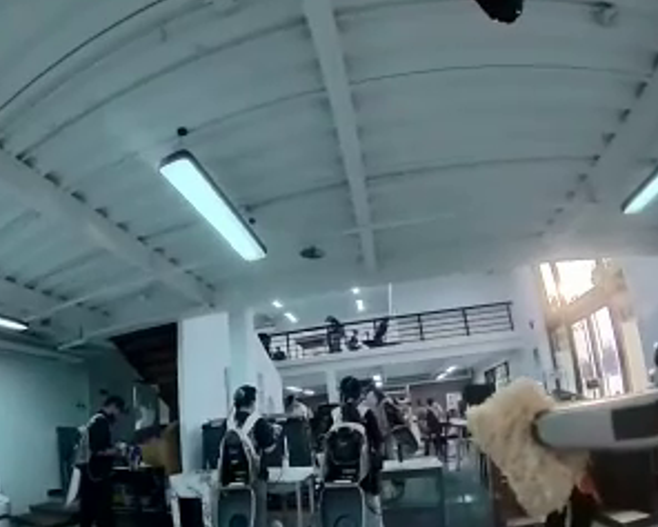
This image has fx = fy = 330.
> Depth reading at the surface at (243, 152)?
2.08 metres.
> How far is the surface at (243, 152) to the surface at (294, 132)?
I'd say 0.34 metres.
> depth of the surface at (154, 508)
Roughly 2.70 metres.
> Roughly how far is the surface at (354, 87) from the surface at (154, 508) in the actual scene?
I'd say 4.17 metres.
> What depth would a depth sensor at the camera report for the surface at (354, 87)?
It's roughly 1.75 metres from the lens.
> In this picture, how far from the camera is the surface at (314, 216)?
The surface at (314, 216) sits about 2.82 metres away.
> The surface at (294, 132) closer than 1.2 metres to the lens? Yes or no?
no
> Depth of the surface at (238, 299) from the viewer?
The camera is 3.57 metres from the surface at (238, 299).
